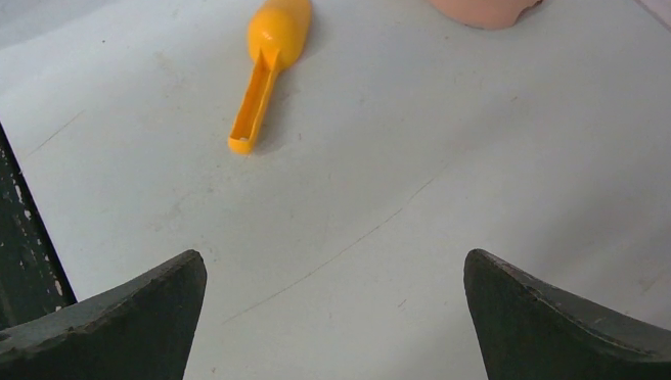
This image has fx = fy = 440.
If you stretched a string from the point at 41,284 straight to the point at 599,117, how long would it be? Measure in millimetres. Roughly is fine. 566
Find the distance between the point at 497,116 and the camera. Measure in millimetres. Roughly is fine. 466
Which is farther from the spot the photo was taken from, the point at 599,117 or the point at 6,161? point at 599,117
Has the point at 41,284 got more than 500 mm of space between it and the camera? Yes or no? no
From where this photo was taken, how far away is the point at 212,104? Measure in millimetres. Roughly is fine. 451
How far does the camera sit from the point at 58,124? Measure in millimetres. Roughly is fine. 431
